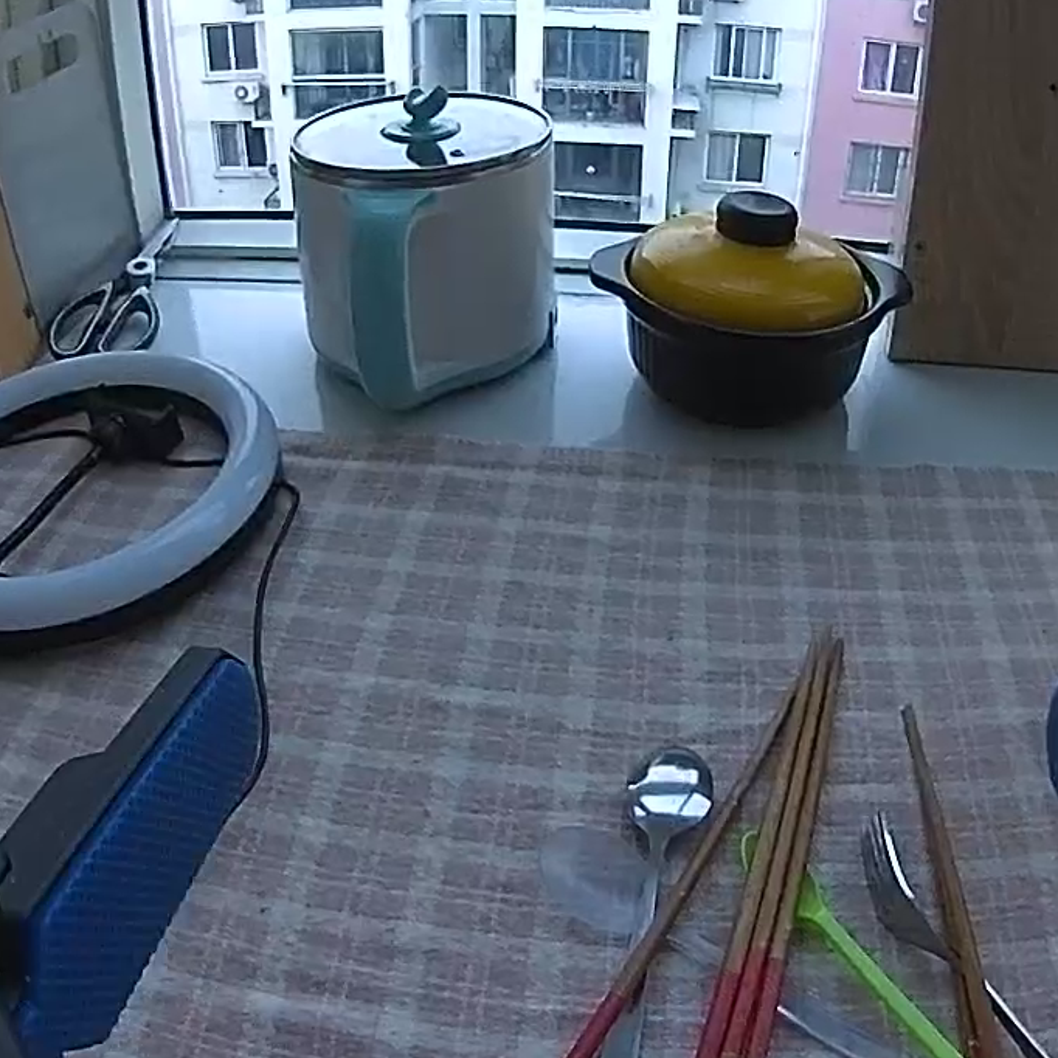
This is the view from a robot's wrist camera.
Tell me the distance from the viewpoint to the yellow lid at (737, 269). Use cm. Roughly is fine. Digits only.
55
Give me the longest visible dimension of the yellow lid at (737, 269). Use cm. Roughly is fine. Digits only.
14
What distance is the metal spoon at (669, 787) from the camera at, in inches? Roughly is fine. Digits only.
14
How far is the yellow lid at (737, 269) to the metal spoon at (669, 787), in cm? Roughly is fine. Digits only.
30
